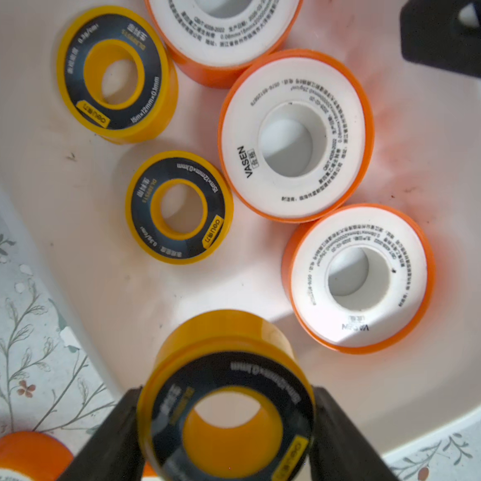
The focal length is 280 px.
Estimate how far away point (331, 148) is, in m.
0.127
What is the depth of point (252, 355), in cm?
7.2
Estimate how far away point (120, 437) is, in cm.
7.1
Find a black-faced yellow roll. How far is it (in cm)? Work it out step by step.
Pixel: (226, 352)
Endpoints: (138, 400), (315, 405)
Size in the image = √((315 − 138)² + (405 − 400)²) = 177 px
Actual size ≈ 4.8 cm
Distance from the camera = focal length × actual size ÷ size in the image = 280 × 4.8 ÷ 177 = 7.6 cm
